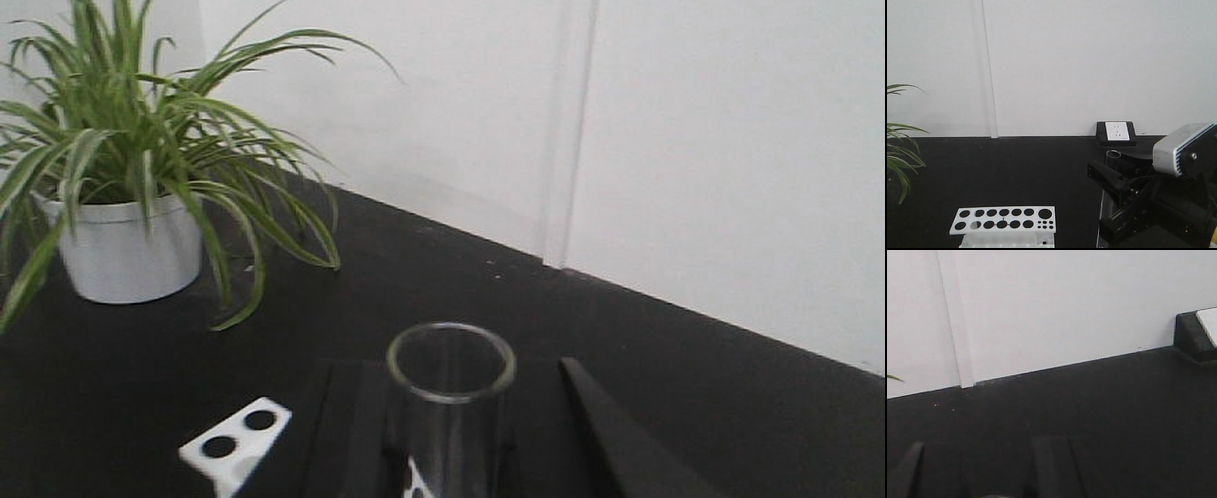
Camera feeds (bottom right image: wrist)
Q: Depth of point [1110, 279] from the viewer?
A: Roughly 859 mm
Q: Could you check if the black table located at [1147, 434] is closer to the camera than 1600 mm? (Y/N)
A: Y
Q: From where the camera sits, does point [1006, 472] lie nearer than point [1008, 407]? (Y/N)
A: Y
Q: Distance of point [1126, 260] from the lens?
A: Roughly 849 mm
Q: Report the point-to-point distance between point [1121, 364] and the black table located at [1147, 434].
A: Roughly 232 mm
